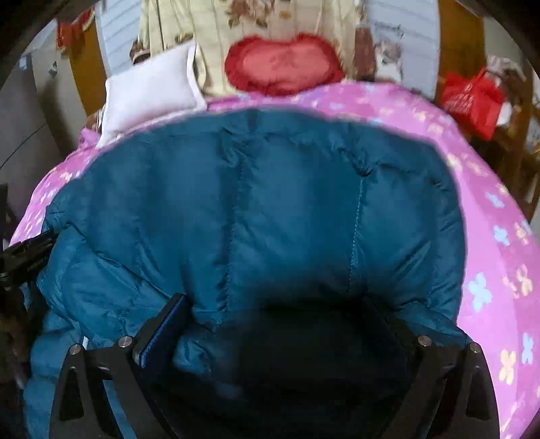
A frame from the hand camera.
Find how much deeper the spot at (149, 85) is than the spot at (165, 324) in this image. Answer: That's about 41.3 cm.
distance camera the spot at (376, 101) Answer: Approximately 42.8 cm.
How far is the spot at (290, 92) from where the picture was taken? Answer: About 60.9 cm from the camera.
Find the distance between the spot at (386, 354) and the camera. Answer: Somewhere near 6.8 cm.
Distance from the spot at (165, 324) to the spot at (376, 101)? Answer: Straight line: 63.9 cm.
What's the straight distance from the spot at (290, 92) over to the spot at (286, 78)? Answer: It's about 6.2 cm.
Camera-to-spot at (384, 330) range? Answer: Maybe 7.5 cm.
